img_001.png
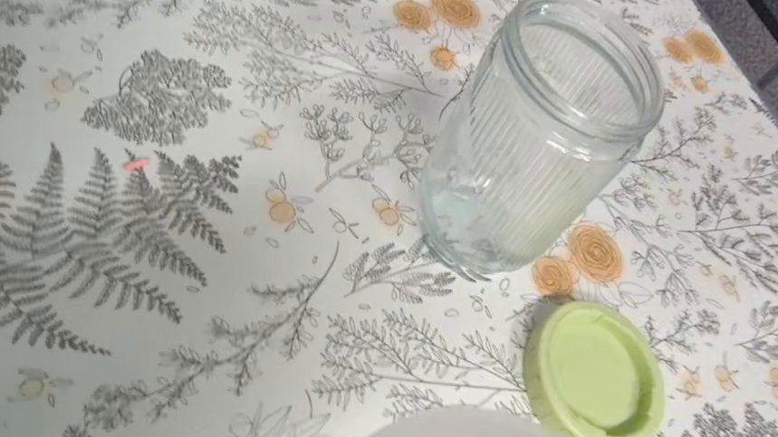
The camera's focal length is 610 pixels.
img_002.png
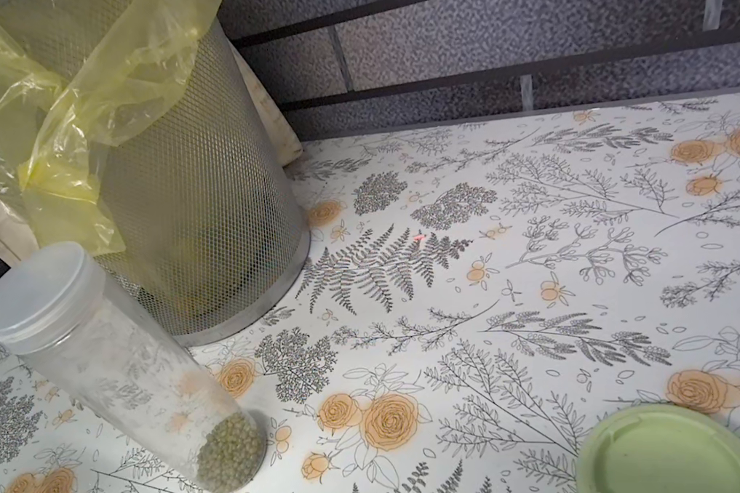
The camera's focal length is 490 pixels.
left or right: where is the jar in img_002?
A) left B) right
A) left
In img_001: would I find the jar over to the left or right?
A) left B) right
B) right
